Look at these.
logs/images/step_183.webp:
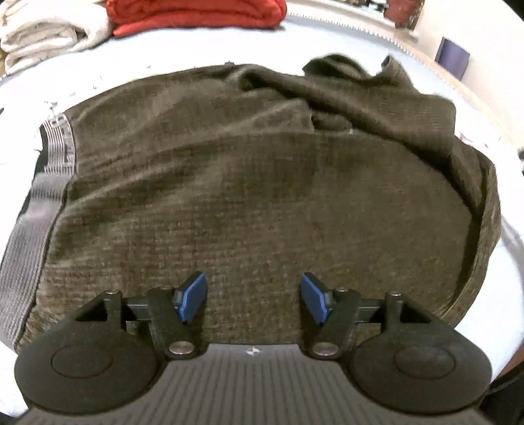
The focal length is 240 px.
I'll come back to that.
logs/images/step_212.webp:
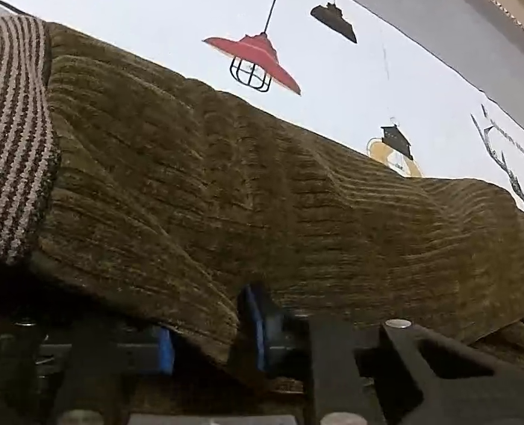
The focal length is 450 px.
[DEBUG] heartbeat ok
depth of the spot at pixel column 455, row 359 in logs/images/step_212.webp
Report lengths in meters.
0.085 m
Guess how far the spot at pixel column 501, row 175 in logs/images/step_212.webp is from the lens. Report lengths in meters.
0.451 m
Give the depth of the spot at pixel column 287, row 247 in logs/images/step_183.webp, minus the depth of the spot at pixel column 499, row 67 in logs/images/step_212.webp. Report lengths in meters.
-0.533 m
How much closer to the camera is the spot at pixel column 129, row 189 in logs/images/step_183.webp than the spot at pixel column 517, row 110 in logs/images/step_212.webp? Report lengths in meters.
0.445 m
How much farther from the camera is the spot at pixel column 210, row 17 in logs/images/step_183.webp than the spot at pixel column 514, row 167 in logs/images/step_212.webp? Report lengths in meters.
0.080 m
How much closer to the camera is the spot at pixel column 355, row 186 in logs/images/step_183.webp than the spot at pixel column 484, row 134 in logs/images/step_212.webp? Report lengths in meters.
0.254 m
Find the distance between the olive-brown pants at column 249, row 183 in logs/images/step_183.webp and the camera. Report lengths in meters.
0.207 m
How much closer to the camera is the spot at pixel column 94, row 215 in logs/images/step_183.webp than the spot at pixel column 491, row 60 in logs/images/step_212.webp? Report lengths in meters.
0.543 m
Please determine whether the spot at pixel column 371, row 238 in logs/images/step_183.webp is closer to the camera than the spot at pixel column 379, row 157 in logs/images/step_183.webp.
Yes
